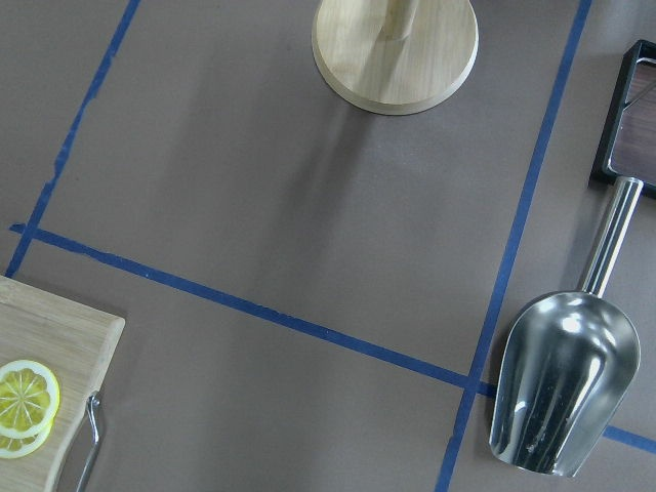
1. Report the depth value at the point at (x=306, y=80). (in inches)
Depth: 16.9 inches.
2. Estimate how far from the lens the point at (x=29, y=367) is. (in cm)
37.2 centimetres, roughly.
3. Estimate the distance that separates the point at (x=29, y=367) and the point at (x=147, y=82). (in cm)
Roughly 26.1 centimetres.
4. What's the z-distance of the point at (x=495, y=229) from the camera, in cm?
It's about 40.4 centimetres away.
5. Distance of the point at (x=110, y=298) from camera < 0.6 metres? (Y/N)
Y
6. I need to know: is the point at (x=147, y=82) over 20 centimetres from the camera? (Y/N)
Y
